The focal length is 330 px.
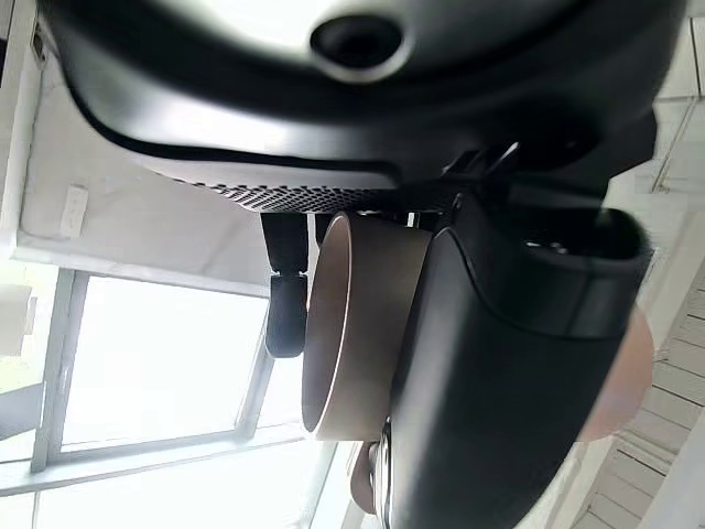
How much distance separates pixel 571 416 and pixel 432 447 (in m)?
0.026

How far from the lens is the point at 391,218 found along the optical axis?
0.416 feet

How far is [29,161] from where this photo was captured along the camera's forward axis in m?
1.190

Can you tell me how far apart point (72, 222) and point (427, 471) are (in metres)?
1.747

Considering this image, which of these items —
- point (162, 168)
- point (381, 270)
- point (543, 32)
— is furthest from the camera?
point (381, 270)

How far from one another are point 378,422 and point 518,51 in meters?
0.093

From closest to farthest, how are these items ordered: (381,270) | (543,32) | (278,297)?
(543,32), (381,270), (278,297)

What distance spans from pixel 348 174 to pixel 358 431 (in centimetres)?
7.5

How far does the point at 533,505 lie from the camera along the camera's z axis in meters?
0.067

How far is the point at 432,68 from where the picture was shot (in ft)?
0.145

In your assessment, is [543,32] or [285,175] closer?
[543,32]

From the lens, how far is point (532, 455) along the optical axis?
0.202 ft

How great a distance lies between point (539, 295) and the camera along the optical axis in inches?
1.94

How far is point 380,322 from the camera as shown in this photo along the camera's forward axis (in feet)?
0.303

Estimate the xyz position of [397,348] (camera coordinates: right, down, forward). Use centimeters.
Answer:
(0.8, 2.0, 9.3)

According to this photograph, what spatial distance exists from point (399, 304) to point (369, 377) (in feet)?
0.072

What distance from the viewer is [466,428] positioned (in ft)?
0.200

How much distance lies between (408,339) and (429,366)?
0.013 m

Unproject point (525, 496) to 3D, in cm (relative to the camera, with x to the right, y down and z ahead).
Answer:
(3.2, 4.4, 6.7)

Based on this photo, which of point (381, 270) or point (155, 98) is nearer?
point (155, 98)

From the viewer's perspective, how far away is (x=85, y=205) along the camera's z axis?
1.334 m

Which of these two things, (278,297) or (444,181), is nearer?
(444,181)

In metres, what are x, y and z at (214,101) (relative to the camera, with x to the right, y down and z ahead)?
(-0.022, -0.025, 0.047)
